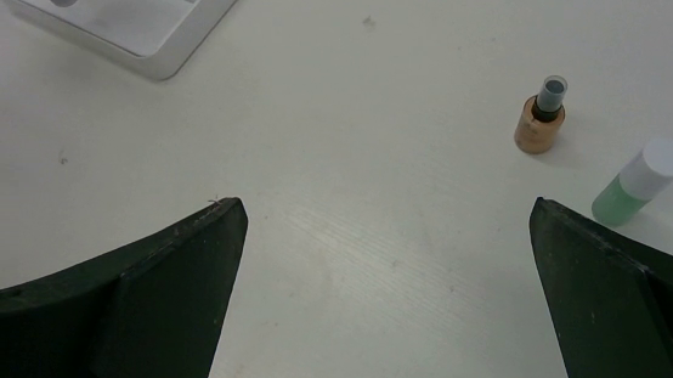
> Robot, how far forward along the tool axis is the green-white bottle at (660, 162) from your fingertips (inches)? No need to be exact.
5 in in the pointing direction.
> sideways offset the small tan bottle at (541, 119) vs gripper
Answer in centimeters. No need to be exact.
Maybe 13 cm to the right.
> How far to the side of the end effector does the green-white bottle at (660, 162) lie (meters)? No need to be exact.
Maybe 0.19 m to the right.
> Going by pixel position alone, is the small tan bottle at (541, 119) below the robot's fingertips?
No.
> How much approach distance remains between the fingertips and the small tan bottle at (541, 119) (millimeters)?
203 mm more.
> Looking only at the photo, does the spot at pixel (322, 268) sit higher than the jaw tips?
No.
